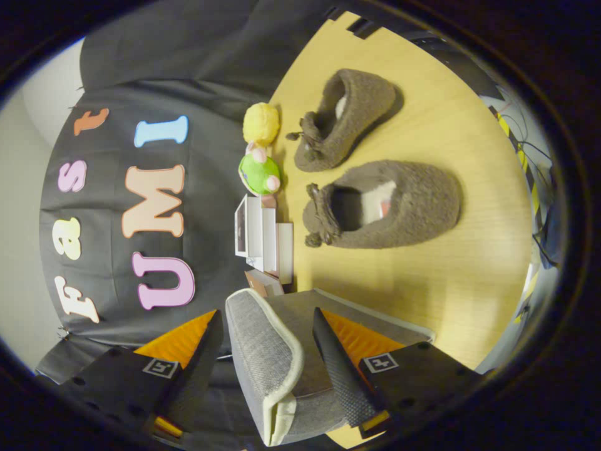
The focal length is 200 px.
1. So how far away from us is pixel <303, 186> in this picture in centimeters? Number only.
45.2
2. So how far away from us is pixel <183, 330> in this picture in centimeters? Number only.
9.3
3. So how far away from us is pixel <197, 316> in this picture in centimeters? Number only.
81.2
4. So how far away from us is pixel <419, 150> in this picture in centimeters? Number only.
17.0
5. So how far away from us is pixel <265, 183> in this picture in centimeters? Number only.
53.0
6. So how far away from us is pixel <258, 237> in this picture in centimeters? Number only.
48.8
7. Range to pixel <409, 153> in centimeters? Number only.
18.3
